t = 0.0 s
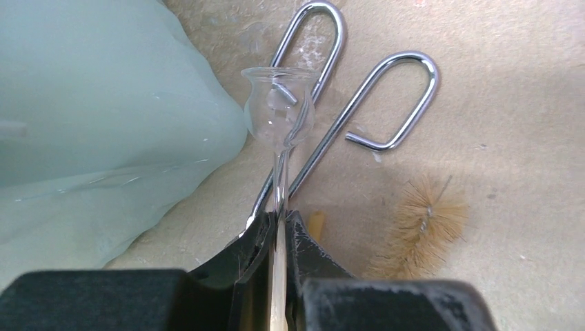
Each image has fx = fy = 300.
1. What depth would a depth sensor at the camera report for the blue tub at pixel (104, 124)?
About 181 mm
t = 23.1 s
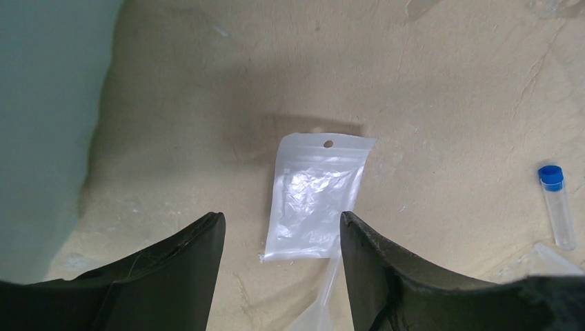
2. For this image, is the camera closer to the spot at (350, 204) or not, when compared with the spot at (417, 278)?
No
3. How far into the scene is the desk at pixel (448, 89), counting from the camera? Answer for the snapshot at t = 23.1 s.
About 188 mm
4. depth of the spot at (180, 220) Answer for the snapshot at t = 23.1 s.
About 197 mm
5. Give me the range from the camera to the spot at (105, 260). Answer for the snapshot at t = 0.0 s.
About 200 mm
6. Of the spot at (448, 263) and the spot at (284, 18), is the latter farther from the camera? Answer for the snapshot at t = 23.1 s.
No
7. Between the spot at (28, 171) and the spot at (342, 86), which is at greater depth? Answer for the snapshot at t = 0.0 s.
The spot at (28, 171)
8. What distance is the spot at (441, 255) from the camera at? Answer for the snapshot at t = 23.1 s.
About 237 mm
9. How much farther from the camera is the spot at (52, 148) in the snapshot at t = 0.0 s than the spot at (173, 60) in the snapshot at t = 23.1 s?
30 mm
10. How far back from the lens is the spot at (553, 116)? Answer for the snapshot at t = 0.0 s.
About 119 mm
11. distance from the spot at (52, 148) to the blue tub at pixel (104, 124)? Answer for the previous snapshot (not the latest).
About 45 mm
